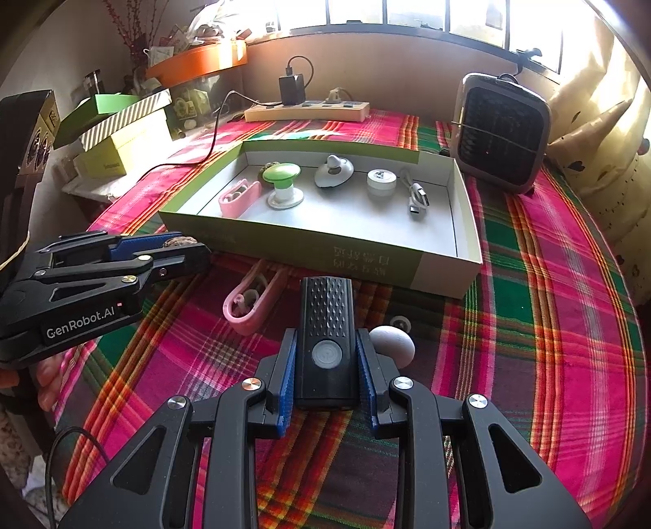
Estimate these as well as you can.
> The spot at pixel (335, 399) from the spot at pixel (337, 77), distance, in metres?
0.643 m.
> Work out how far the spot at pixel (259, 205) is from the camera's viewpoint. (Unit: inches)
8.7 in.
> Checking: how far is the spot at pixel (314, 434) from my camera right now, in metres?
0.105 m.
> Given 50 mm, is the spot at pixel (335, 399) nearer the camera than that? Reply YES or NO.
NO.
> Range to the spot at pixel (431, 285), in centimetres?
14.5 cm.
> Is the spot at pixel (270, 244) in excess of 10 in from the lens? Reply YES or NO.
NO.
